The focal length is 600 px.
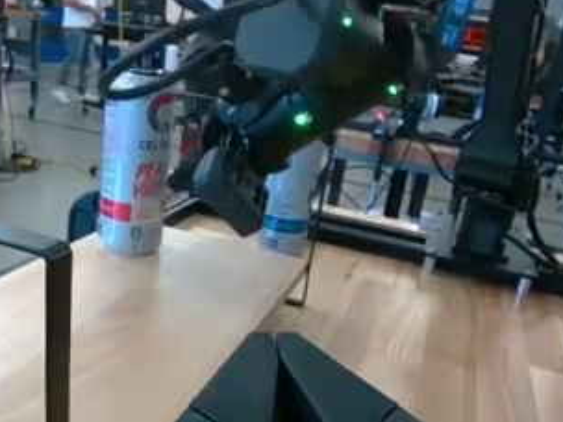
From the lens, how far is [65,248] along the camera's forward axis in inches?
6.46

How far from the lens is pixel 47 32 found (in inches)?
178.96

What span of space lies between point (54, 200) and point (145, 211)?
3246 mm

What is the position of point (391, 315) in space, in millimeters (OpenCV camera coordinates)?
(106, 104, 597)

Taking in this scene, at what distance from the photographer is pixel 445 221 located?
81.6 centimetres

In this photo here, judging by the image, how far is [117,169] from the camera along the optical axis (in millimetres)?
497

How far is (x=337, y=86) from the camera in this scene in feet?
1.266

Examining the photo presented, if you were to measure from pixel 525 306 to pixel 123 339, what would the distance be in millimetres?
468

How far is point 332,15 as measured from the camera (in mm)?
323

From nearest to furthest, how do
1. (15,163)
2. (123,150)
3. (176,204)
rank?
(123,150)
(176,204)
(15,163)

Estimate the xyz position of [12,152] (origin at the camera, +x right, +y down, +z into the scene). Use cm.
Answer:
(-186.8, -40.6, 402.5)

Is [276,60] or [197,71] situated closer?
[276,60]

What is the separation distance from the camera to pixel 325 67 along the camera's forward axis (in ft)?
1.100

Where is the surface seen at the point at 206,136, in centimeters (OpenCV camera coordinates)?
(-5.4, -5.2, 42.5)

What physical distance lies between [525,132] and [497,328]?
0.217 m

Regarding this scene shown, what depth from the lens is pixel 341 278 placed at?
672mm

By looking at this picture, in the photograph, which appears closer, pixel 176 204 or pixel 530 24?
pixel 530 24

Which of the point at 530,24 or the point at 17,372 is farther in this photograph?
the point at 530,24

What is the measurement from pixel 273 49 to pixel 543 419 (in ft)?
1.104

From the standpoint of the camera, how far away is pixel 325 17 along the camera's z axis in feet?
1.063

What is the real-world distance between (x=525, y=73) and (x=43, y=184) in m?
3.633

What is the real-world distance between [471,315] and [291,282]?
0.721 feet

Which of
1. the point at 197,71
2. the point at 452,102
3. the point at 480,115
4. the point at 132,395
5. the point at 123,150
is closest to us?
the point at 132,395
